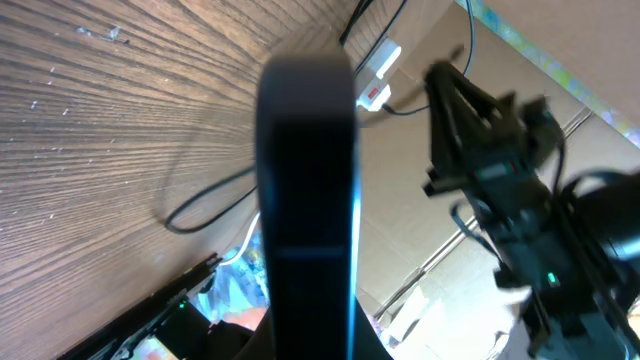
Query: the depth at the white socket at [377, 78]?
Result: 50.3 centimeters
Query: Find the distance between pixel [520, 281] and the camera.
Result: 28.6 centimeters
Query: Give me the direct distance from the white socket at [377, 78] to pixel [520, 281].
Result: 34.1 centimeters
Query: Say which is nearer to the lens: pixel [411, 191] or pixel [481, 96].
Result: Pixel [481, 96]
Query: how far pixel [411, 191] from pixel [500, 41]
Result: 45.9 centimeters
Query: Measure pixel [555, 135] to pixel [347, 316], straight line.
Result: 28.5 centimeters
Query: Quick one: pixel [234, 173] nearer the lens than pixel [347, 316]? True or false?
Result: False
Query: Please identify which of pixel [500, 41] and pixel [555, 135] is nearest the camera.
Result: Pixel [555, 135]
